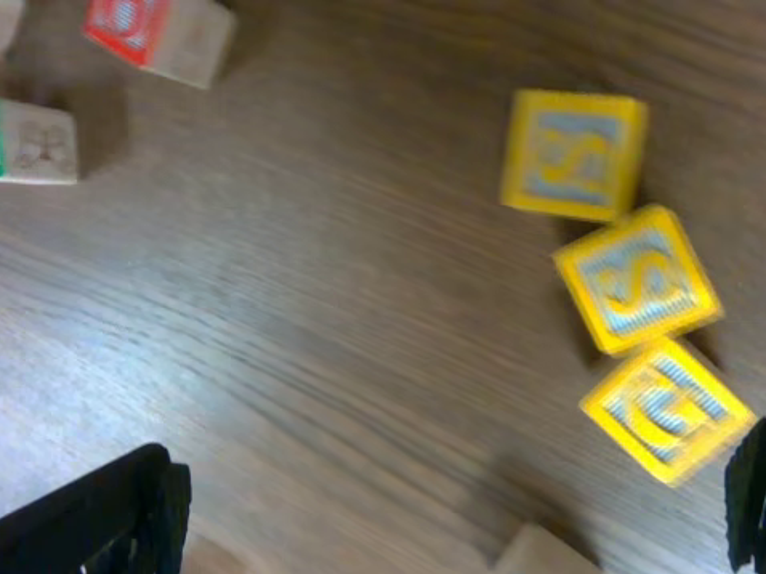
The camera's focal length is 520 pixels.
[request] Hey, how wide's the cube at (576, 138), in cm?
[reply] 3.4 cm
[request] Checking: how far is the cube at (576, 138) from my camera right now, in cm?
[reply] 13.3 cm
